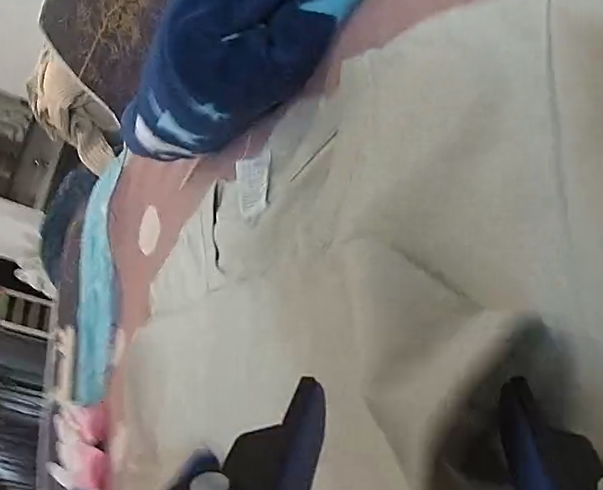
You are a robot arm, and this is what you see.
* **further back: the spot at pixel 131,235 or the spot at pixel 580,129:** spot at pixel 131,235
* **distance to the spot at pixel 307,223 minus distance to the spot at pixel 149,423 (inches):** -5.9
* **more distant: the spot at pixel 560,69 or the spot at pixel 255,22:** spot at pixel 255,22
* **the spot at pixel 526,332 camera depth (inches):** 4.4
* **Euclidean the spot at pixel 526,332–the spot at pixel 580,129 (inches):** 2.1
